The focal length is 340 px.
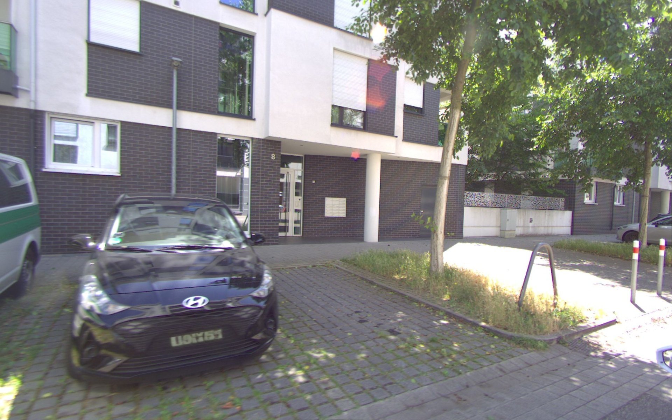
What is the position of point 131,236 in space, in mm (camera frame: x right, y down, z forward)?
(-2561, 282, 4266)

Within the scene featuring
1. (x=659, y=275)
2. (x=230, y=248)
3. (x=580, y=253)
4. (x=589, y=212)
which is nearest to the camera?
(x=230, y=248)

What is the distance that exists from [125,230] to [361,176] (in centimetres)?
1012

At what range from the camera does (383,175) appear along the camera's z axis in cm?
1367

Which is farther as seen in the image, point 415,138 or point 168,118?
point 415,138

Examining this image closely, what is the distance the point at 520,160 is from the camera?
17.0 metres

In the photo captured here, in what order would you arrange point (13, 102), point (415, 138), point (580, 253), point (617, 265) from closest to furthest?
point (13, 102) → point (617, 265) → point (580, 253) → point (415, 138)

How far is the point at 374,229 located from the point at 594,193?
1623cm

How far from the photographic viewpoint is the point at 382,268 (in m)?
7.02

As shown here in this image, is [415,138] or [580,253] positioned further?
[415,138]

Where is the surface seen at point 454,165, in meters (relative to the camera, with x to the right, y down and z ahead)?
(4.79, -1.88, 14.25)

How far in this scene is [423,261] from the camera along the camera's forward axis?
6.93 m

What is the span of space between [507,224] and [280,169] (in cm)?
1070

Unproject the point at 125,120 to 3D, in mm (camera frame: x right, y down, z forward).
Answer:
(-5136, -2140, 8297)

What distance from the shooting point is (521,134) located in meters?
15.3

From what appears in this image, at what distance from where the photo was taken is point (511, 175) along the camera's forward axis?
1826 centimetres

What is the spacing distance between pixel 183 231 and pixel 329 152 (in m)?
8.77

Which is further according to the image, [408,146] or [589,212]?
[589,212]

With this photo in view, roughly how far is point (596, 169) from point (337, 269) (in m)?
10.8

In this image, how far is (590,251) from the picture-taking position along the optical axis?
11.4 metres

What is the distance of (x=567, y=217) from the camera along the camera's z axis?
19.3 metres

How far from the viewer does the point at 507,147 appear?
16701 mm

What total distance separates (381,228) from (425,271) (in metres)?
7.43
